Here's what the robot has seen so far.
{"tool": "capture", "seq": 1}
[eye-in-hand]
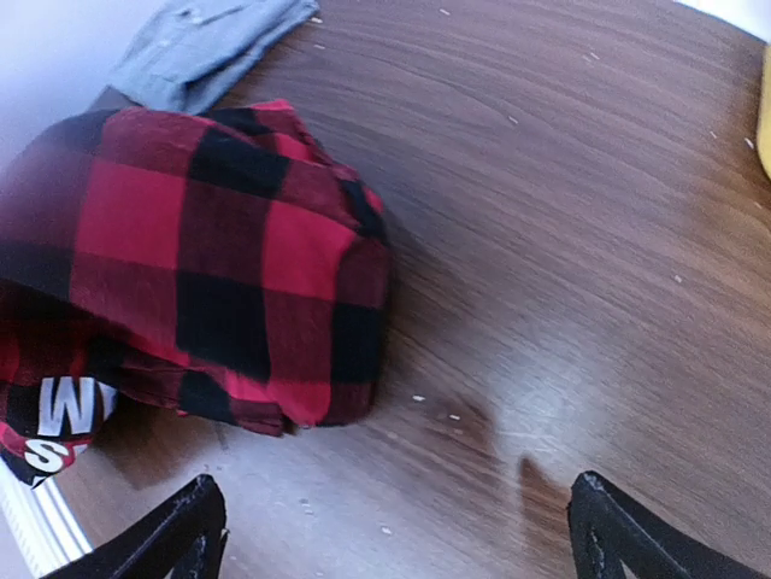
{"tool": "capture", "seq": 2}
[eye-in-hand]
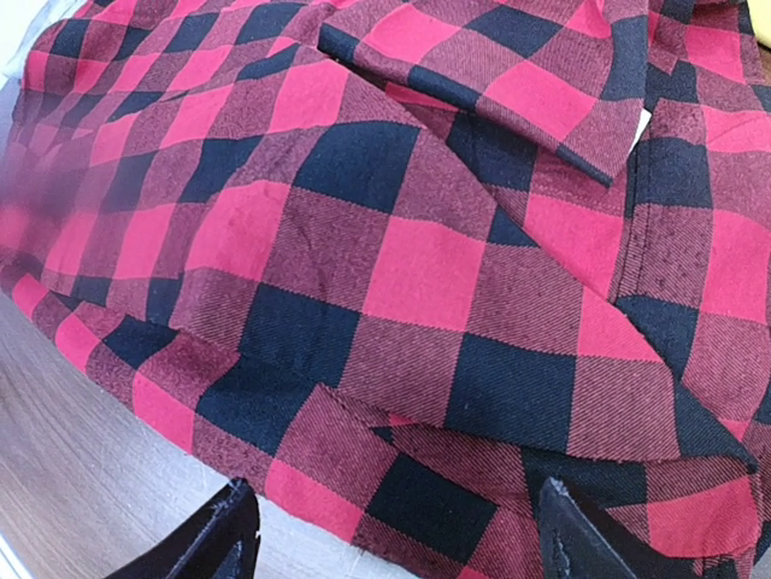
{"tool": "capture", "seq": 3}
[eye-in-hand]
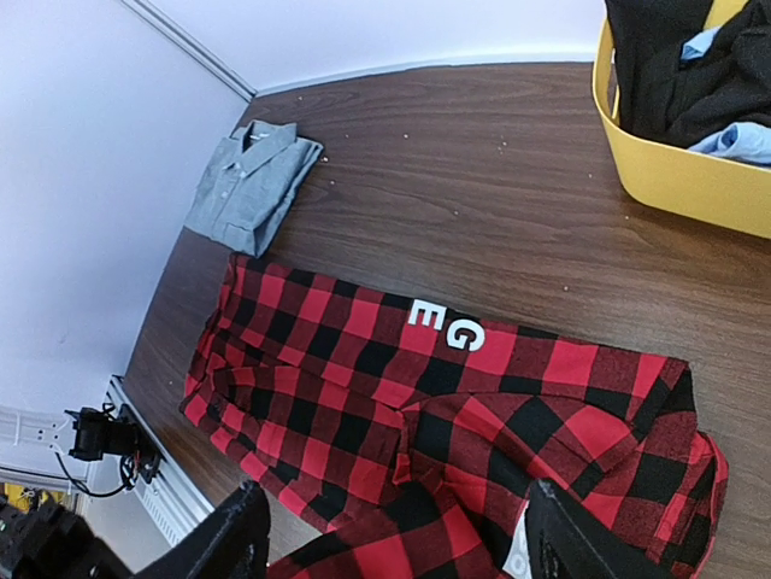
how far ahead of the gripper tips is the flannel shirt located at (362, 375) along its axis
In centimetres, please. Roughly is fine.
27
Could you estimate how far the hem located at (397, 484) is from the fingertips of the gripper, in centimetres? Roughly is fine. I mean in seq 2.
3
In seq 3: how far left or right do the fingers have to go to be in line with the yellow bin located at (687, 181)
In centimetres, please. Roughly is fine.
22 to the right
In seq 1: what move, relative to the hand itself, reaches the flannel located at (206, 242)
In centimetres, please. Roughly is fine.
7 to the left / 5 up / 7 forward
